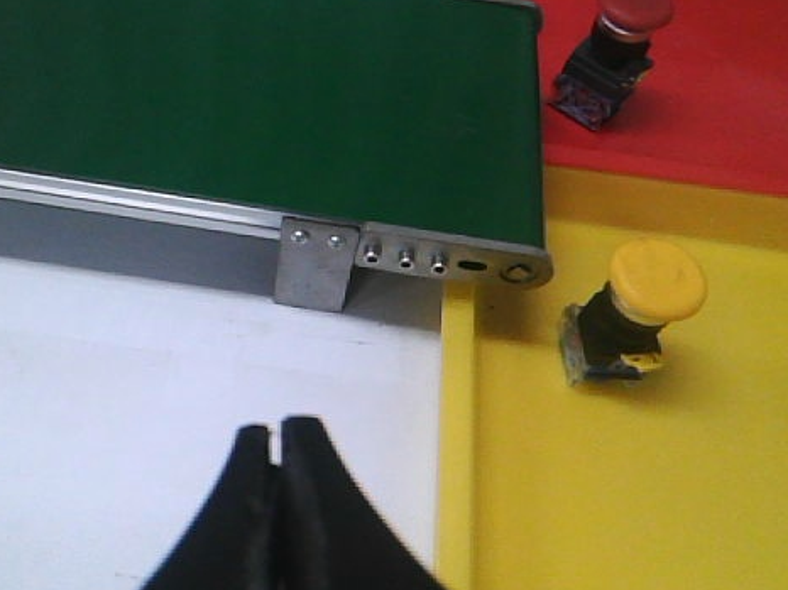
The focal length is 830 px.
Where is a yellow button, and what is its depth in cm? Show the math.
Position in the image: (658, 286)
Edges: (609, 281), (705, 281)
Size in pixels = 705 − 609 = 96 px
Physical size ≈ 3.6 cm
Depth = focal length × physical size ÷ size in pixels = 830 × 3.6 ÷ 96 = 31.1 cm
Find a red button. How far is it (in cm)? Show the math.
Position in the image: (636, 4)
Edges: (601, 5), (672, 5)
Size in pixels = 672 − 601 = 71 px
Physical size ≈ 3.5 cm
Depth = focal length × physical size ÷ size in pixels = 830 × 3.5 ÷ 71 = 40.9 cm
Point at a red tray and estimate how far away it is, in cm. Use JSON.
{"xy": [722, 114], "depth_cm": 48.4}
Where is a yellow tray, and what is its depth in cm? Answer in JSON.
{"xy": [628, 528], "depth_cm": 34.9}
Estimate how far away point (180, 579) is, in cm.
7.6
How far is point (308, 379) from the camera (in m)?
0.382
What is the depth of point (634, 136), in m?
0.471
